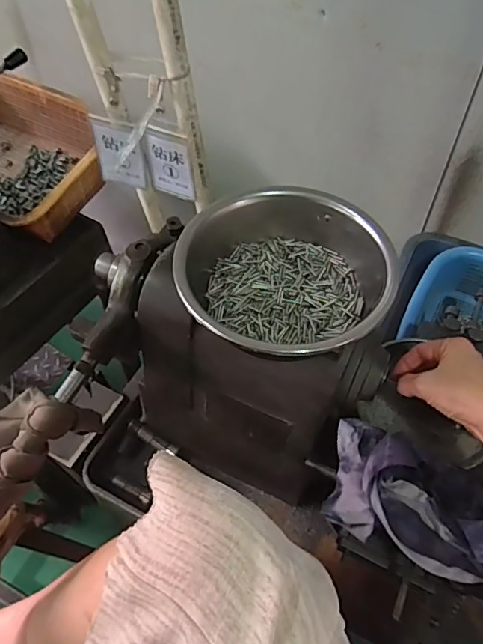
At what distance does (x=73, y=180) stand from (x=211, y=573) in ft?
2.279

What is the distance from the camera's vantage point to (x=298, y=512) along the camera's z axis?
0.626 metres

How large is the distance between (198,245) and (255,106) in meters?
0.498

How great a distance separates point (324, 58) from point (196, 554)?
704mm

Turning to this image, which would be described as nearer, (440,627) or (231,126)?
(440,627)

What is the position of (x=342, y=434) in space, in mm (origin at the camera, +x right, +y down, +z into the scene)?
(92, 103, 458)

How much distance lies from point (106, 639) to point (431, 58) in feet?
2.475

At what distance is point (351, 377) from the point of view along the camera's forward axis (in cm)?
44.7

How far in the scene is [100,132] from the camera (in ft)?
2.042

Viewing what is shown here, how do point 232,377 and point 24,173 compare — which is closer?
point 232,377

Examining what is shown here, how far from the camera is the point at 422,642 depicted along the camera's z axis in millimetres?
540

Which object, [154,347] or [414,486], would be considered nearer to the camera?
[414,486]

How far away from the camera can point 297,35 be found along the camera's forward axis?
0.746 m

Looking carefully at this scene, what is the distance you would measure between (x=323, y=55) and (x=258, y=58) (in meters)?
0.105

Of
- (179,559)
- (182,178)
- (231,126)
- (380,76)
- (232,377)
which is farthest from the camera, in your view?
(231,126)

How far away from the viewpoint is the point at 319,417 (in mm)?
487

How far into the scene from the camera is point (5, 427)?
1.518 feet

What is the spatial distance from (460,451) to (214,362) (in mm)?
259

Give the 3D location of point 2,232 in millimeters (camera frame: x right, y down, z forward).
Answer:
(-375, -140, 794)

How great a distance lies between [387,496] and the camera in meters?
0.389

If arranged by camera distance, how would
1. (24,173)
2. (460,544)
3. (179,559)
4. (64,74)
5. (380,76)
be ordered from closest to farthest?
(179,559) < (460,544) < (380,76) < (24,173) < (64,74)

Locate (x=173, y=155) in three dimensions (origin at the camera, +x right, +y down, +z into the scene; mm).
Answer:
(-84, -205, 623)

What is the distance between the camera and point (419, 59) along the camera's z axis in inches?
27.02
